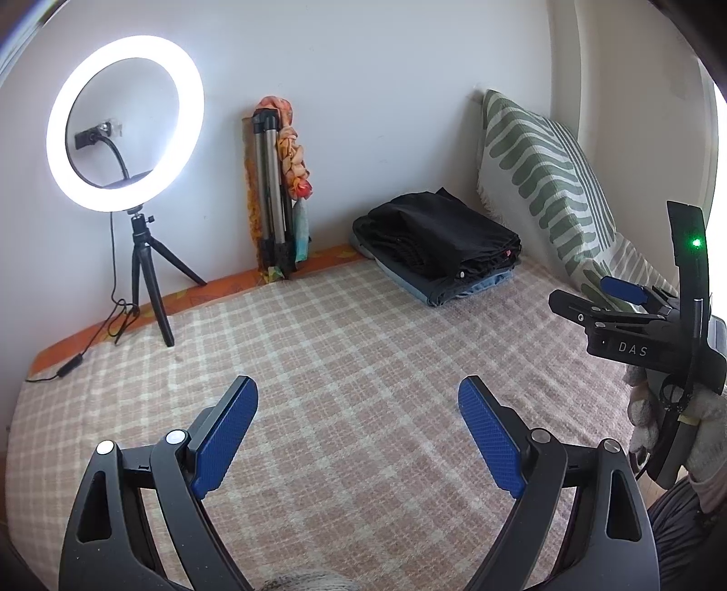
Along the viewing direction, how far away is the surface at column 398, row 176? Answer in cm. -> approx. 52.1 centimetres
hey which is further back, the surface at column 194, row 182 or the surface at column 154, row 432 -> the surface at column 194, row 182
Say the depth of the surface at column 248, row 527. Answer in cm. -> approx. 16.9 centimetres
